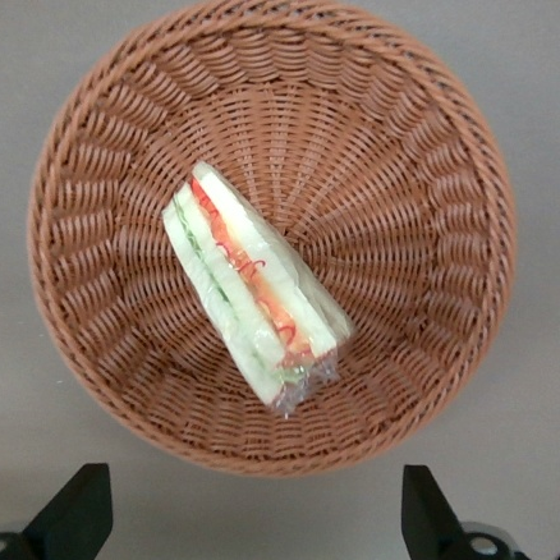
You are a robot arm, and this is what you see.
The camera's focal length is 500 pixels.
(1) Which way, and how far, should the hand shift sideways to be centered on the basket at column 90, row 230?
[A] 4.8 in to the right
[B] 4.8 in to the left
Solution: [B] 4.8 in to the left
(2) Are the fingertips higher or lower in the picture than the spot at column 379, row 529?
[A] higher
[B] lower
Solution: [A] higher
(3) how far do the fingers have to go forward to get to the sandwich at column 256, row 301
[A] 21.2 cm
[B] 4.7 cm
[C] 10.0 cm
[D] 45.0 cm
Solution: [C] 10.0 cm
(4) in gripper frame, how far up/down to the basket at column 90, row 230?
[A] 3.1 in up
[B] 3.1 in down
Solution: [A] 3.1 in up
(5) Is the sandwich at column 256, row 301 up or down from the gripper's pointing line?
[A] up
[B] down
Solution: [A] up
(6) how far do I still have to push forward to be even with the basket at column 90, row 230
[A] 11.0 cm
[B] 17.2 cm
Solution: [B] 17.2 cm
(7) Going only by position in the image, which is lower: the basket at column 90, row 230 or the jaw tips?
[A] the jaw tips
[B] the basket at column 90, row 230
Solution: [A] the jaw tips
